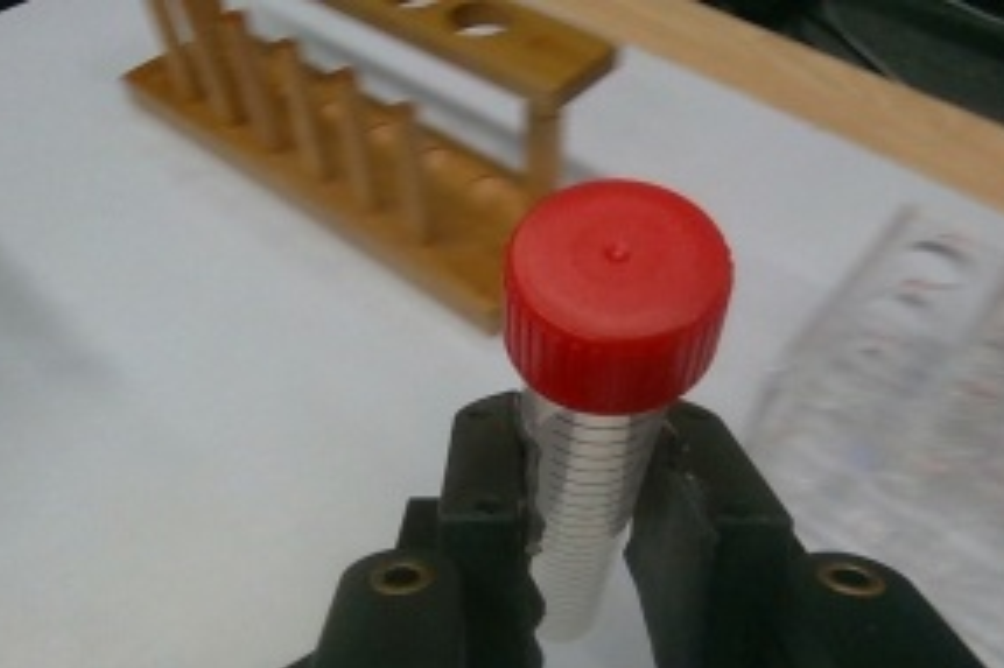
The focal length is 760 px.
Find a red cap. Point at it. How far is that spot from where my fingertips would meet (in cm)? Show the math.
Where the fingertips would meet: pixel (566, 463), depth ≈ 11.2 cm
Red cap: pixel (617, 271), depth ≈ 6.0 cm
Ahead = object depth − fingertip depth = 6.0 − 11.2 = -5.2 cm
Right of the fingertips ≈ 0.0 cm
Down from the fingertips ≈ -1.8 cm
Distance = √(ahead² + right² + down²) = √((-5.2)² + 0.0² + (-1.8)²) = 5.5 cm
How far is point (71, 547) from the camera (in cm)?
23.6
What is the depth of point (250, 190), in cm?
33.6
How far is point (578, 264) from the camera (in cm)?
6.0
